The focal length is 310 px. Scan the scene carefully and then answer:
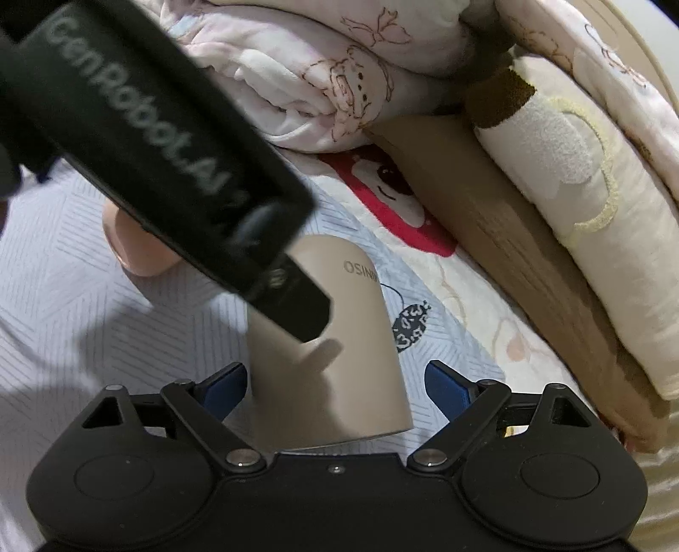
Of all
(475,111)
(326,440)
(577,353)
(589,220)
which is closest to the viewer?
(326,440)

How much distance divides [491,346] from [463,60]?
354 millimetres

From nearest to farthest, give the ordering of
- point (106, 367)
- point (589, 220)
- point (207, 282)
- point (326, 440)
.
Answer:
point (326, 440) → point (106, 367) → point (207, 282) → point (589, 220)

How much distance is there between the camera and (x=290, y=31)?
223 millimetres

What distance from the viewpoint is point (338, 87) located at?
0.24 m

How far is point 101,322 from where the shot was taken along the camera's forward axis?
14.7cm

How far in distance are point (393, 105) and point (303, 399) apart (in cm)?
33.1

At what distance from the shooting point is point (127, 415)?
63 millimetres

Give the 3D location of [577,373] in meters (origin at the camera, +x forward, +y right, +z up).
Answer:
(0.315, 0.319, -0.102)

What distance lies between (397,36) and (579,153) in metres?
0.20

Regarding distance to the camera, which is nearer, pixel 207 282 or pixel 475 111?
pixel 207 282

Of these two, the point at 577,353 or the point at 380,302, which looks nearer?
the point at 380,302

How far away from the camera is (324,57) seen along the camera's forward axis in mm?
231

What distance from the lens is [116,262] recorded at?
0.17m

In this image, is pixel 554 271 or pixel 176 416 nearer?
pixel 176 416

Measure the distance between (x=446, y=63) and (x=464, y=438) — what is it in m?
0.40

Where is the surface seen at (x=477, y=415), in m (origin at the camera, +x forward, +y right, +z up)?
(0.071, 0.037, -0.031)

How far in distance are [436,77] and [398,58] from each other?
0.381 ft

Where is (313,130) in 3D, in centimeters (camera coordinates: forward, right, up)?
(26.9, -2.0, 15.5)

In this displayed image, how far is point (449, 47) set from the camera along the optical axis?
251 millimetres

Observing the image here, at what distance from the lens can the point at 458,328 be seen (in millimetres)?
258

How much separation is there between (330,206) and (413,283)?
0.10m

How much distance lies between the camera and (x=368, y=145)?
0.39m
